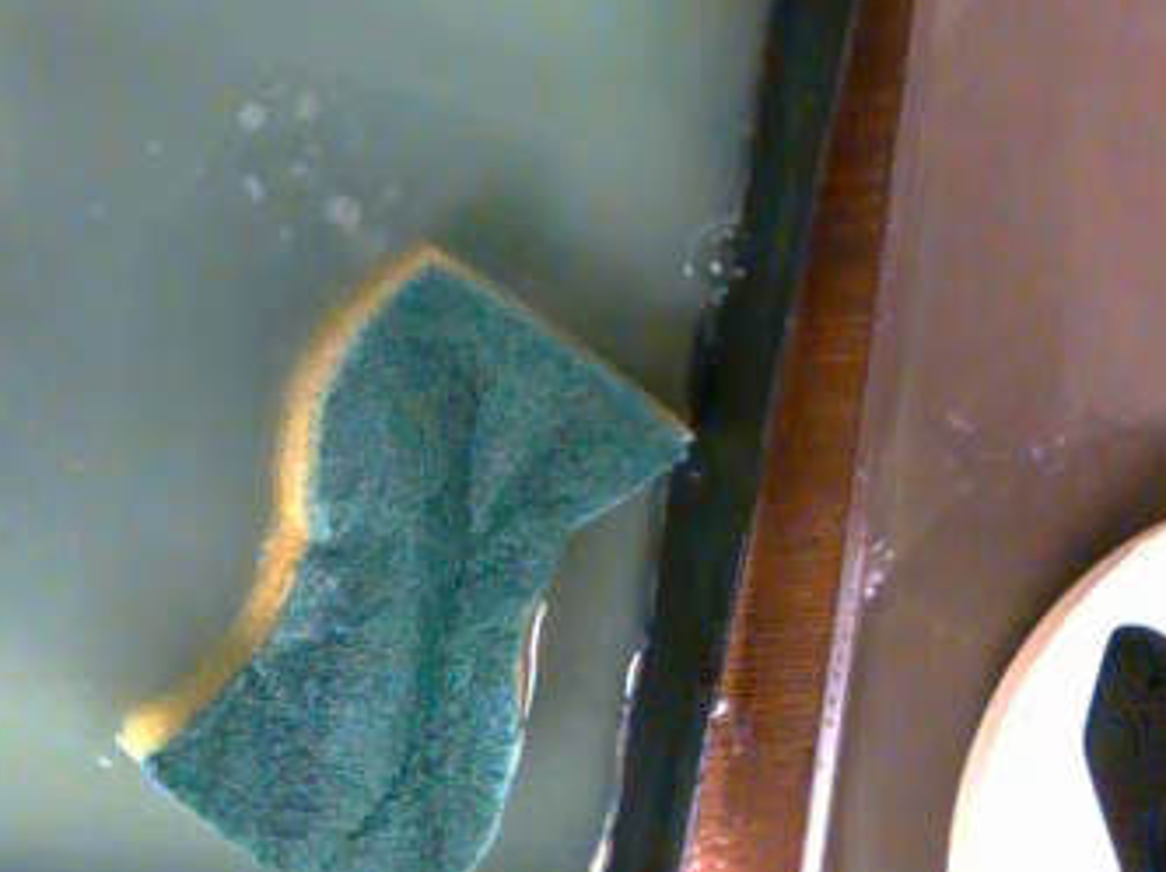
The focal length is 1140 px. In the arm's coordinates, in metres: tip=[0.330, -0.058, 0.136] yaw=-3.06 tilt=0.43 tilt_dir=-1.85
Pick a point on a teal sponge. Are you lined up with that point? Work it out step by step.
Teal sponge: at (334, 737)
Going straight down, the gripper lands at: (427, 437)
Gap right in the picture ≈ -0.018 m
Gap up in the picture ≈ -0.057 m
Picture right, in the arm's axes = (cos(yaw), sin(yaw)) = (cos(-3.06), sin(-3.06)) = (-0.997, -0.082)
Picture up, in the arm's axes = (-sin(yaw), cos(yaw)) = (0.082, -0.997)
Move = gap right × picture right + gap up × picture up = -0.018 × (-0.997, -0.082) + (-0.057) × (0.082, -0.997) = (0.013, 0.058) m
Goal = tip + move = (0.330, -0.058) + (0.013, 0.058) = (0.343, 0.000) m
Distance to move = √(0.013² + 0.058²) = 0.059 m
Lined up (within 0.02 m)? 0.059 ≥ 0.02, so no
